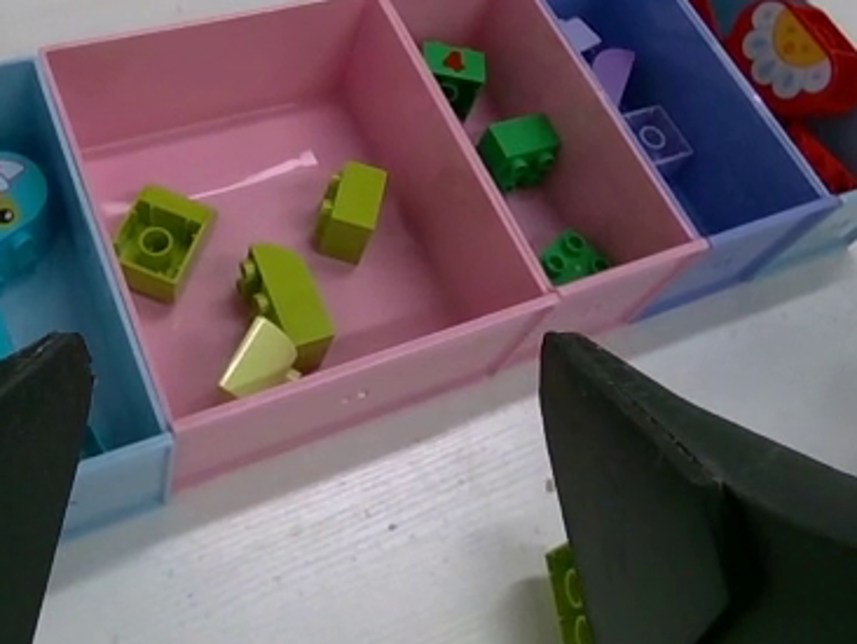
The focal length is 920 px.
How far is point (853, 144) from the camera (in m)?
0.454
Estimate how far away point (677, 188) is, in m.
0.469
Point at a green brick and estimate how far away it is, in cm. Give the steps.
Position in the image: (162, 233)
Opposite edges: (123, 225), (192, 259)
Size in pixels = sqrt((192 - 123)^2 + (259 - 225)^2) = 77 px
True size: about 3.2 cm
Distance = focal length * true size / size in pixels = 920 * 3.2 / 77 = 38.2 cm
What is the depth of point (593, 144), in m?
0.411
